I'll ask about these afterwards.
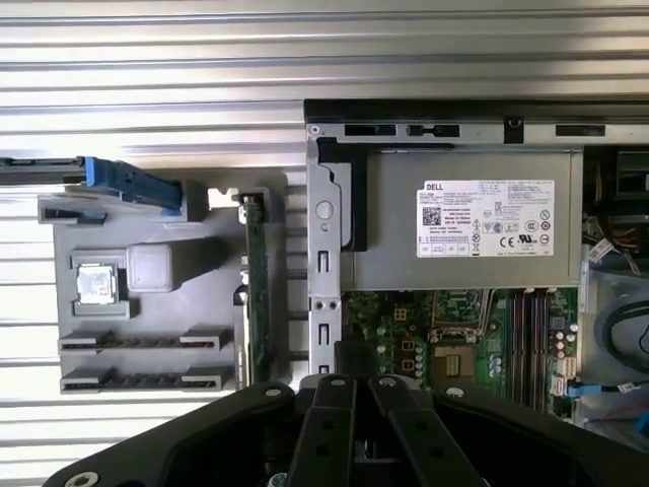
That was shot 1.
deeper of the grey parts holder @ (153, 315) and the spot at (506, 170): the grey parts holder @ (153, 315)
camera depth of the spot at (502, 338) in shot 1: 37.3 cm
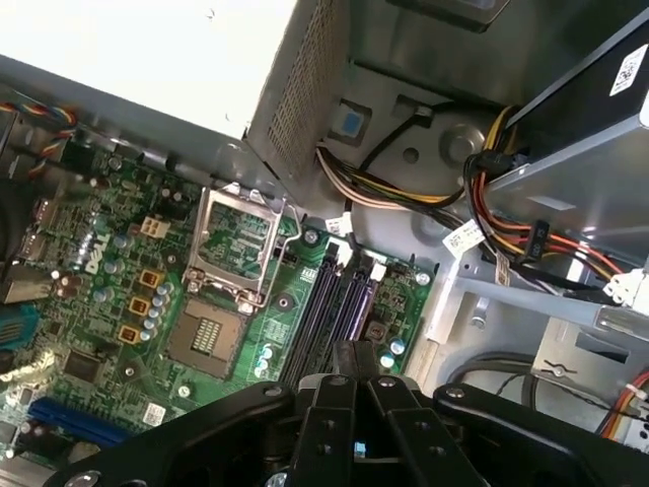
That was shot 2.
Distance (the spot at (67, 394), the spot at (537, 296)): 27.1 cm
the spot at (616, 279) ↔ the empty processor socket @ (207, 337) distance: 20.9 cm
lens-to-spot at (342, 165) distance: 23.3 cm
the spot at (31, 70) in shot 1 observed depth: 36.6 cm
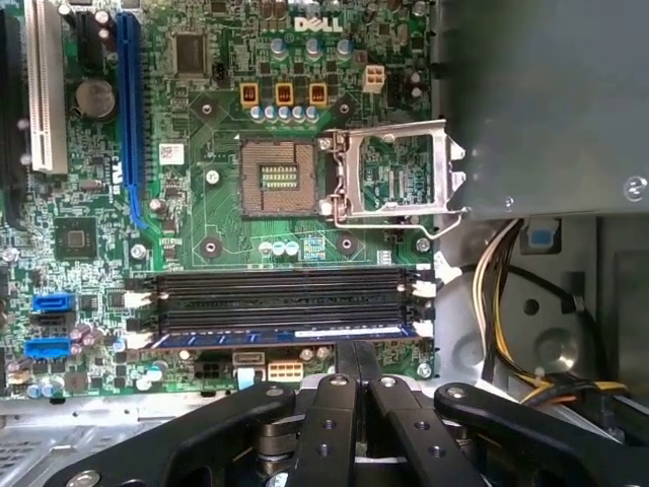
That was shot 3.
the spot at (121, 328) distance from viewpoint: 21.9 cm
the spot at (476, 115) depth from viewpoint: 18.8 cm
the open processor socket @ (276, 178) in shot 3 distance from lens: 21.9 cm
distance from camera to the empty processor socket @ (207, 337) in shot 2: 24.6 cm
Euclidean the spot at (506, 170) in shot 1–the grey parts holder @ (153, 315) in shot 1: 31.8 cm
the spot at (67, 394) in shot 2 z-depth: 24.9 cm
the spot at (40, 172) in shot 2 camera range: 21.6 cm
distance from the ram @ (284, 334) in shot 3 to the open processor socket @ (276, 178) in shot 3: 8.4 cm
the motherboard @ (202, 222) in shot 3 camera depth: 21.9 cm
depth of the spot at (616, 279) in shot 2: 14.3 cm
